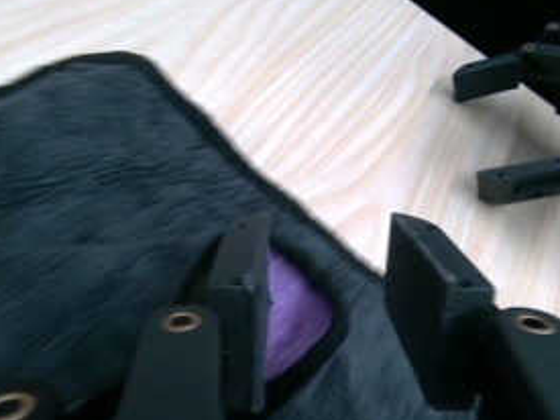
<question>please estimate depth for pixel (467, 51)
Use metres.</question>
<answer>0.344</answer>
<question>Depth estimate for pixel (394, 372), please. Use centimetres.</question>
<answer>16.7</answer>
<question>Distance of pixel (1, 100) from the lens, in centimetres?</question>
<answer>16.8</answer>
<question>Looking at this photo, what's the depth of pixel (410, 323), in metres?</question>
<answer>0.089</answer>
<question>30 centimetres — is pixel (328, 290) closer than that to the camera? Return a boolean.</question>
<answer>True</answer>
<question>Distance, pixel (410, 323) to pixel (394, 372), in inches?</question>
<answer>3.5</answer>
